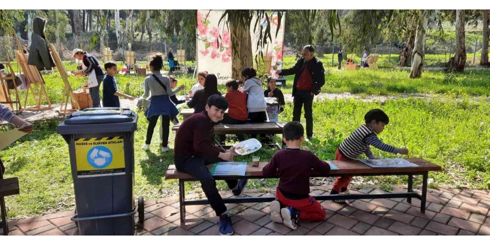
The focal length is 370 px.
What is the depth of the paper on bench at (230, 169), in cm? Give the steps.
Opposite edges: (210, 168), (246, 168)
Real span ~ 37.4 cm
Span in pixels = 246 - 210 = 36 px
Distance from the camera = focal length * real span / span in pixels = 370 * 37.4 / 36 = 384.4 cm
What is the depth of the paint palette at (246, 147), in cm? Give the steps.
Opposite edges: (234, 151), (260, 142)
Real span ~ 30.4 cm
Span in pixels = sqrt((260 - 234)**2 + (151 - 142)**2) = 28 px
Distance from the camera = focal length * real span / span in pixels = 370 * 30.4 / 28 = 401.7 cm
